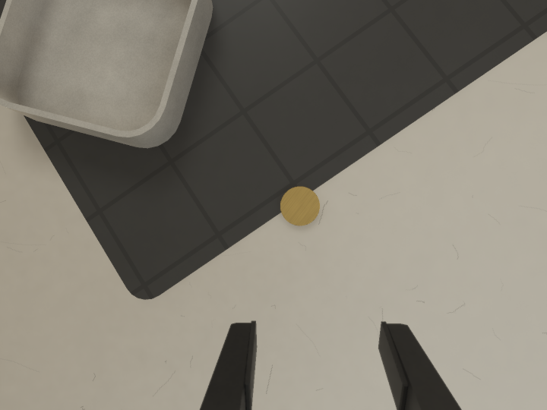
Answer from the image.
Q: Checking: how far is the tray at (102,64) from my camera right now?
A: 23.0 cm.
Q: Could you work out the distance between the coin at (299,206) and the spot at pixel (315,115)?
A: 5.0 cm.
Q: I'd like the distance from the camera to the coin at (299,206).
A: 21.2 cm.
Q: is the spot at pixel (288,310) further away than 40 cm from cam
(yes/no)
A: No.
Q: From the camera's point of view, is the spot at pixel (445,58) more than 40 cm away? (yes/no)
A: No.
